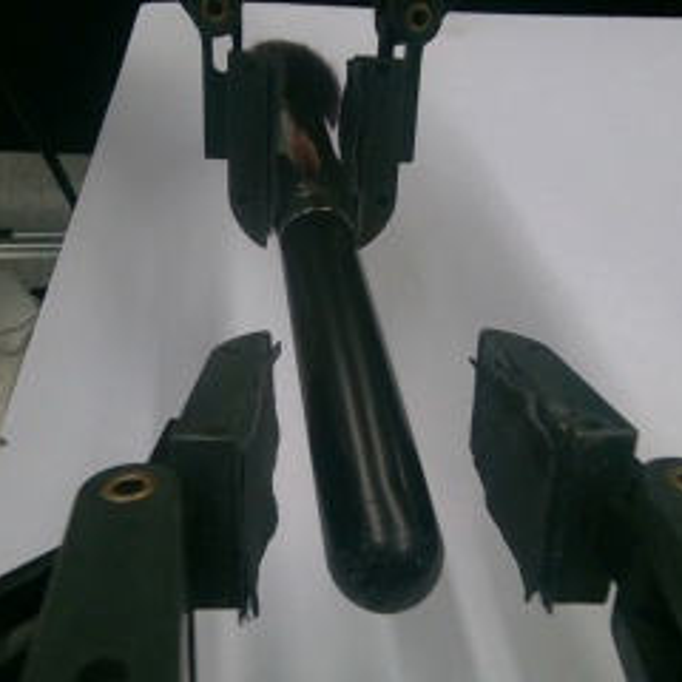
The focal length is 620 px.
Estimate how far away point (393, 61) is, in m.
0.124
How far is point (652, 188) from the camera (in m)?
0.305
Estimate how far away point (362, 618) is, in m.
0.148
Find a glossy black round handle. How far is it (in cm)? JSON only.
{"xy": [385, 547], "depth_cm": 7.6}
